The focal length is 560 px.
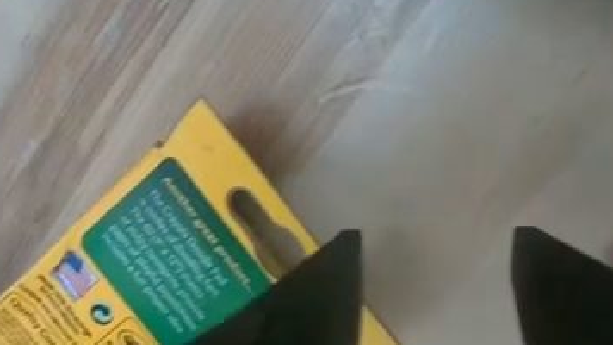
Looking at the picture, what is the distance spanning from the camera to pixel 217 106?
0.444 ft

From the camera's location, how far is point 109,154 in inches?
5.78

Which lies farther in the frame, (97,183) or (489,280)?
(97,183)

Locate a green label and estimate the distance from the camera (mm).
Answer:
(150, 278), 126 mm

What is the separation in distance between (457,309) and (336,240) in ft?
0.139

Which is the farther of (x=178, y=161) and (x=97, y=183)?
(x=97, y=183)

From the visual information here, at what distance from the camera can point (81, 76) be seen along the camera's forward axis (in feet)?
0.479

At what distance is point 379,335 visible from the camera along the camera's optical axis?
12.3 cm

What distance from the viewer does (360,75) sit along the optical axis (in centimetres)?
12.3

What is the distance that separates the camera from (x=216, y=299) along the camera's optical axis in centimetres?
12.2

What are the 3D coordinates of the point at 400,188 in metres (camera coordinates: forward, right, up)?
(0.124, 0.021, -0.004)

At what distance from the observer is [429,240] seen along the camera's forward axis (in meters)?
0.124

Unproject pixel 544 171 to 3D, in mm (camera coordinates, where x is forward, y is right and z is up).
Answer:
(113, 51, 0)

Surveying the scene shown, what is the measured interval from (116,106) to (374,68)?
0.214 feet

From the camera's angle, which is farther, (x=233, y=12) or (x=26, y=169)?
(x=26, y=169)

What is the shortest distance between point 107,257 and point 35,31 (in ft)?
0.203

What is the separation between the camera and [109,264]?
0.128 metres
